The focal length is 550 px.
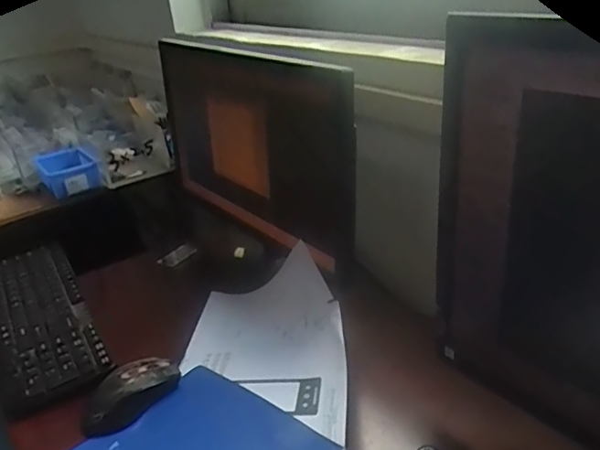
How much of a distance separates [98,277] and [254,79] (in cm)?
46.1

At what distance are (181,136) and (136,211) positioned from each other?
32.3 cm

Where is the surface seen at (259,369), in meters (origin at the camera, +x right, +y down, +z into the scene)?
(-0.048, 0.169, 0.646)

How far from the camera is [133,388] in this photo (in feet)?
1.977

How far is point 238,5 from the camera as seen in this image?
116.7cm

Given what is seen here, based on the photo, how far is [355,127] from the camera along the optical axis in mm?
593

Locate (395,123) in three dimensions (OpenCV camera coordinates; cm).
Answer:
(11.1, -11.8, 63.7)

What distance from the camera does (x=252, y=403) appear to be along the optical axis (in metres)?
0.602

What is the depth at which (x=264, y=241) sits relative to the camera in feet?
2.882

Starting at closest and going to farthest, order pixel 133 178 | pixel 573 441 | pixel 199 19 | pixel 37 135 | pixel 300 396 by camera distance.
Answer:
pixel 573 441 → pixel 300 396 → pixel 133 178 → pixel 199 19 → pixel 37 135

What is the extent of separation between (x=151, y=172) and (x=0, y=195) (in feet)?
0.866

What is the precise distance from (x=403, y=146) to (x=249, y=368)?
12.70 inches

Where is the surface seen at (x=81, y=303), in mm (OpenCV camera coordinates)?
(-308, 110, 776)

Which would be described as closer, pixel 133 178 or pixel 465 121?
pixel 465 121

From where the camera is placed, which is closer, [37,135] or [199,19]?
[199,19]

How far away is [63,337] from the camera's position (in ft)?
2.271

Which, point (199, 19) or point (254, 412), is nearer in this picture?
point (254, 412)

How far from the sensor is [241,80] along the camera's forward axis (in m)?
0.733

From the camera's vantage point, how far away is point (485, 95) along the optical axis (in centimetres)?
41.1

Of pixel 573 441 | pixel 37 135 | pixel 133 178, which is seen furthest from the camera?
pixel 37 135

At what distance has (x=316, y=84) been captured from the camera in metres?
0.609

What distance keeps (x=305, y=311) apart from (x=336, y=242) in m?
0.100

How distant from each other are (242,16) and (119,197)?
18.20 inches
